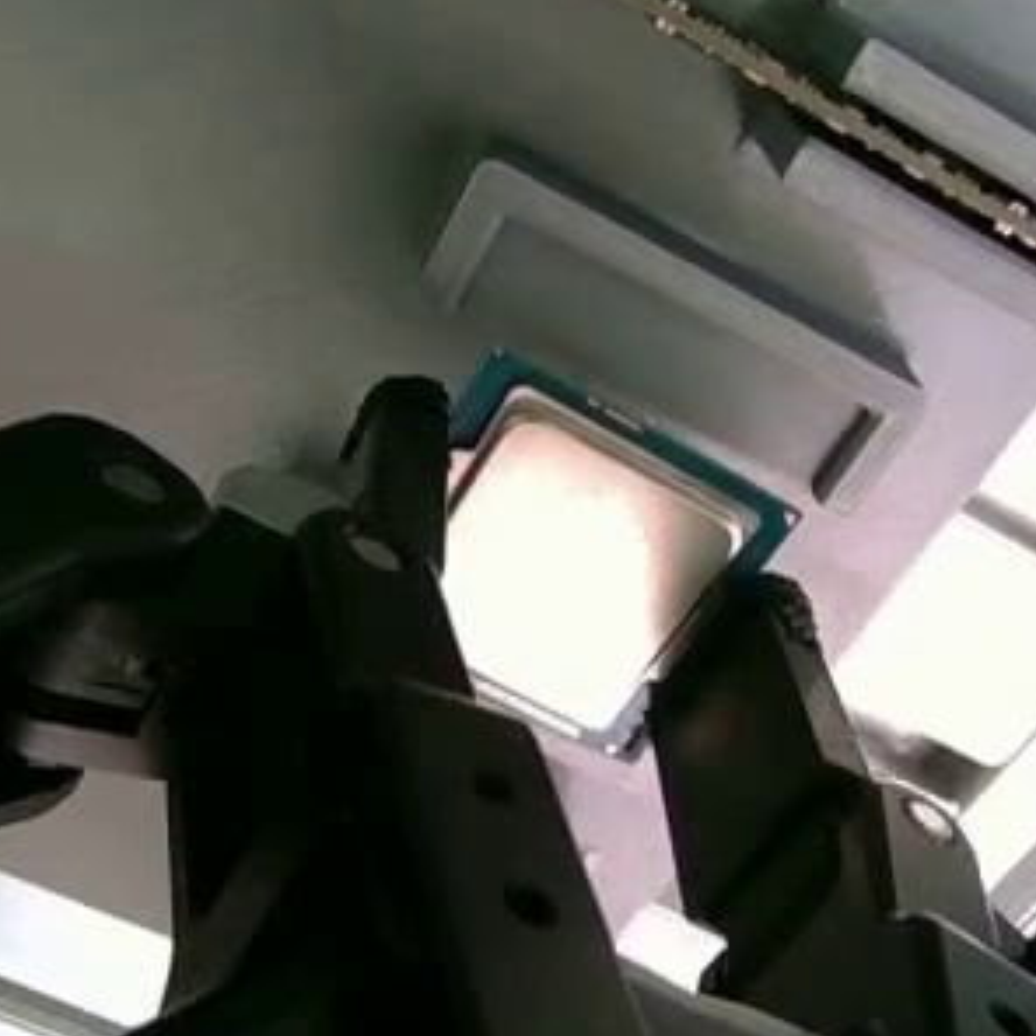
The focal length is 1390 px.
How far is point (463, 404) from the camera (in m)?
0.14
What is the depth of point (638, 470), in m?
0.14
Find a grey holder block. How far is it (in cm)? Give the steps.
Position in the image: (596, 288)
Edge pixels: (454, 214), (890, 451)
Span in the image = √((890 − 454)² + (451 − 214)²) = 496 px
True span ≈ 5.7 cm
Depth = focal length × true span / span in the image = 1390 × 5.7 / 496 = 16.0 cm
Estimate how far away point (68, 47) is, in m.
0.15
